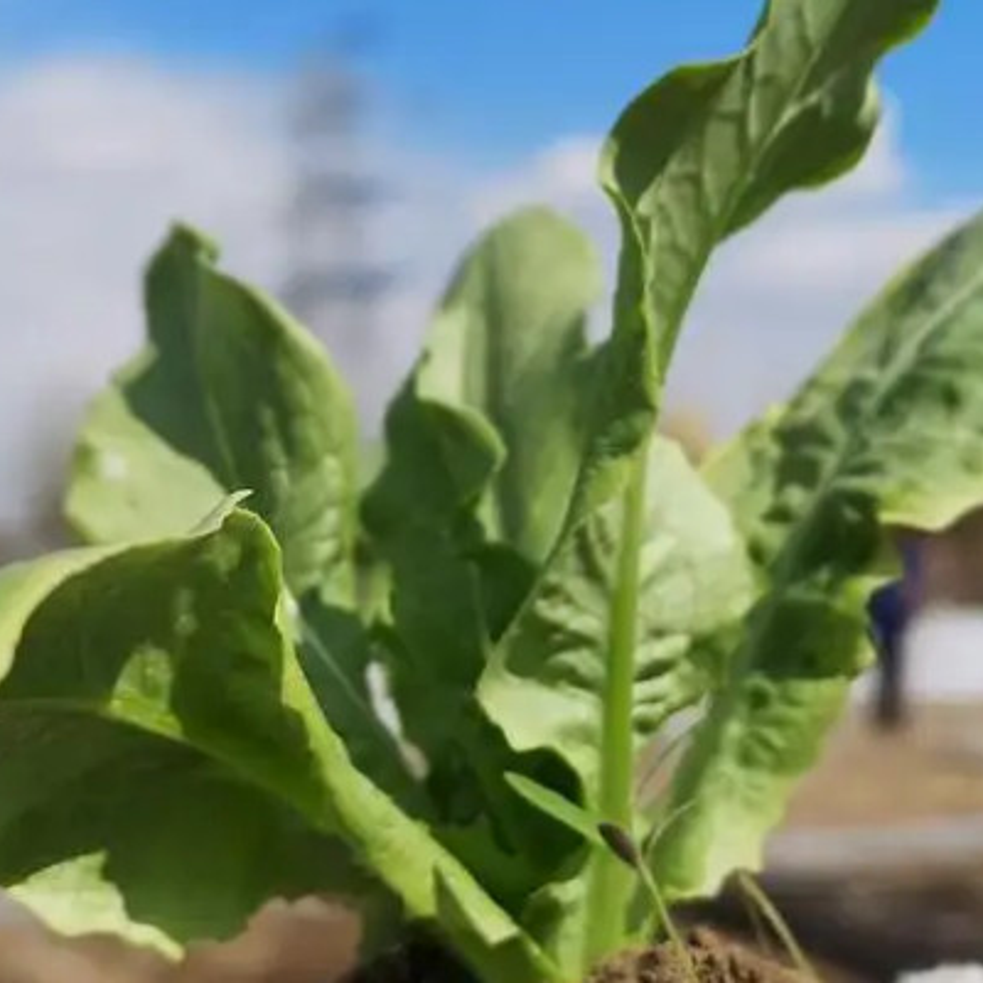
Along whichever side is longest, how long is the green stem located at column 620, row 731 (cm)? 7.6 cm
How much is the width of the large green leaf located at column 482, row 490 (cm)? 3.0 cm
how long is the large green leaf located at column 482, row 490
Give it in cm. 10.2 cm
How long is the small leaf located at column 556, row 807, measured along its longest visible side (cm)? 1.6 cm
